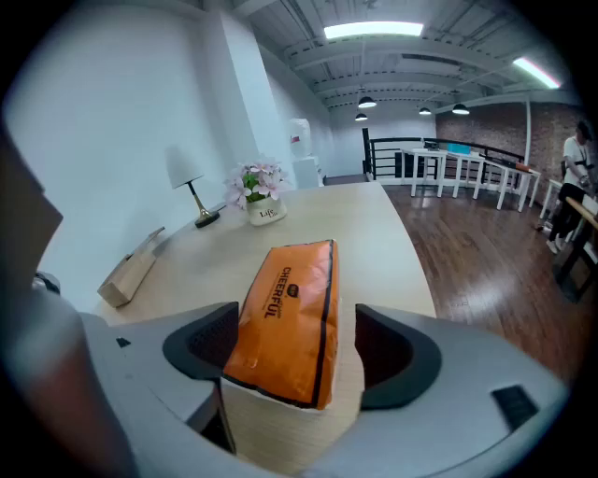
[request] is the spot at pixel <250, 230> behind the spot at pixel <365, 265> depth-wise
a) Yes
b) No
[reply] a) Yes
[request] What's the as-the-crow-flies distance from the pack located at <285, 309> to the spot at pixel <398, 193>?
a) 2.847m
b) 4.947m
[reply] a) 2.847m
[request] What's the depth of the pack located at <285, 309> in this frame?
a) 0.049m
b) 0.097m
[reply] b) 0.097m
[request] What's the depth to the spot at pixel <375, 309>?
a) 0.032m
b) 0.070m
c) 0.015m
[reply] b) 0.070m
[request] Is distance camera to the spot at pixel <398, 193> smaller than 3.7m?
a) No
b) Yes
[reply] b) Yes
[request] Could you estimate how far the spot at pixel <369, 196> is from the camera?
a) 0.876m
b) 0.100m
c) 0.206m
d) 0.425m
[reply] d) 0.425m
